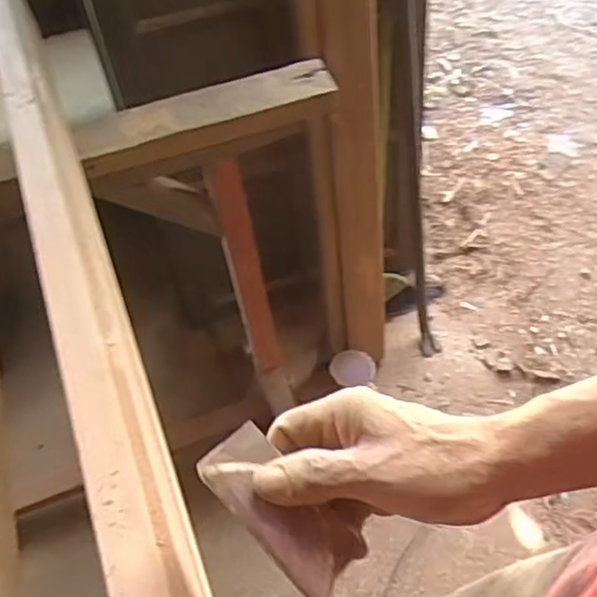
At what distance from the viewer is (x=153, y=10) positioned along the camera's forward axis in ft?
4.08

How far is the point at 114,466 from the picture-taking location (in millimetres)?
414

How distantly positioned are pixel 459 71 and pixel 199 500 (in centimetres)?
175.8

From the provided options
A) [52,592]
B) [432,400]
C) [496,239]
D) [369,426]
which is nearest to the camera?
[369,426]

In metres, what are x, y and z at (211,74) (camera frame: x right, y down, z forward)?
(-0.165, -0.424, 1.275)

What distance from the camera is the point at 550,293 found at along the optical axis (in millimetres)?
1677

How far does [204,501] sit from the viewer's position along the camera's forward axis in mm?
1328

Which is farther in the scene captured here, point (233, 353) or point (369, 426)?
point (233, 353)

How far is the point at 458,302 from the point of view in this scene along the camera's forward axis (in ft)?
5.61

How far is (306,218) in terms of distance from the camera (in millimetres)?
1484

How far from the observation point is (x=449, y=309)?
170.0cm

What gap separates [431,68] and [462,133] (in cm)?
43.2

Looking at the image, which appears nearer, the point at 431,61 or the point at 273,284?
the point at 273,284

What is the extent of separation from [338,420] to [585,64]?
235.5 centimetres

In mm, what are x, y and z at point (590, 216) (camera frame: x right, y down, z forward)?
(793, -222, 1833)

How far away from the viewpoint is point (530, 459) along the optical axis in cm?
34.6

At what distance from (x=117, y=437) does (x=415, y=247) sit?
4.650ft

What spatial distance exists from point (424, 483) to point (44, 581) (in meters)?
1.25

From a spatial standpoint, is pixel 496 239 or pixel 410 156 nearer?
pixel 410 156

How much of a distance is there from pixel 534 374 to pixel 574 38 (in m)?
1.50

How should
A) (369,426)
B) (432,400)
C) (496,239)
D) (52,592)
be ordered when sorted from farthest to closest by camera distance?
(496,239)
(432,400)
(52,592)
(369,426)

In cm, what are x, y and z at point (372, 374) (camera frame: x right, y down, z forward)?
(16.3, 16.7, 148.3)

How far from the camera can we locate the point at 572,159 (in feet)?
6.53
